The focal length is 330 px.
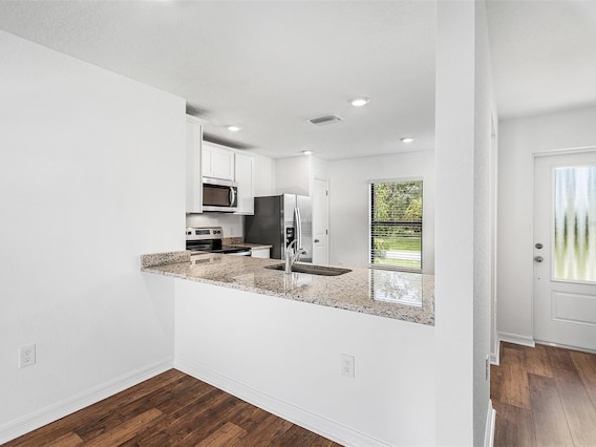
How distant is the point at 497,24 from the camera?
185 cm

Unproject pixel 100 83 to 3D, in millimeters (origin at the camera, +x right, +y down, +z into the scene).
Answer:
(-1421, -1005, 2283)

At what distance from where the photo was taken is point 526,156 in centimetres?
353

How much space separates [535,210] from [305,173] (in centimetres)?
313

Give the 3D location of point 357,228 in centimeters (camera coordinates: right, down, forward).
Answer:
(105, 9, 587)

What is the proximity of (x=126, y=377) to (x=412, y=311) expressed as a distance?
7.30 ft

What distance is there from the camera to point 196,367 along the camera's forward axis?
2639 mm

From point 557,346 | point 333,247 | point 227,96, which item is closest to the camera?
point 227,96

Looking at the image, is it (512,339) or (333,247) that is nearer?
(512,339)

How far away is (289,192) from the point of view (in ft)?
18.4

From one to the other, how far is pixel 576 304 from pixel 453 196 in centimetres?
325

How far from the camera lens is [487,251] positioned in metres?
1.94

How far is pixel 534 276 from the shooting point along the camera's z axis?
3.60m

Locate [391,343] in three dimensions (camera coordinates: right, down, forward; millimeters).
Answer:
(491, 631, 1728)

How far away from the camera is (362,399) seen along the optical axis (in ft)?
5.99

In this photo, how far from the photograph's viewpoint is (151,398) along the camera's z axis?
232cm

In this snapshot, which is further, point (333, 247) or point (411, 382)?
point (333, 247)

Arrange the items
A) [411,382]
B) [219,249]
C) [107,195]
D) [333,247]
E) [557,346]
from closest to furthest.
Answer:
[411,382] < [107,195] < [557,346] < [219,249] < [333,247]

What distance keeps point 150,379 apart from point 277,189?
3758 mm

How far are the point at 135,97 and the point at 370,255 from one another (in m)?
4.43

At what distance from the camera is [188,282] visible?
8.87 ft

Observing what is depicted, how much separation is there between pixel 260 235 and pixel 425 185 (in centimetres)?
275
